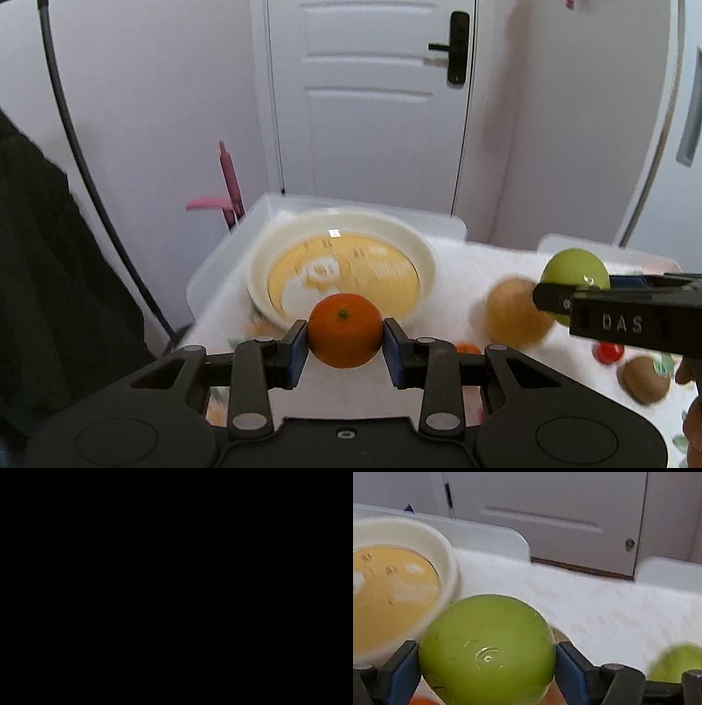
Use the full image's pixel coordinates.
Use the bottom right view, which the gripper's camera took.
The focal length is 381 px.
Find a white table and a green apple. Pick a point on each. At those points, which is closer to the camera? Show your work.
White table: pixel (607, 597), depth: about 32.2 cm
Green apple: pixel (486, 658), depth: about 11.6 cm
Depths: 11.6 < 32.2
Closer: green apple
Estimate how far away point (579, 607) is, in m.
0.318
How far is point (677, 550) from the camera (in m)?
1.232
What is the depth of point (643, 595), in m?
0.317
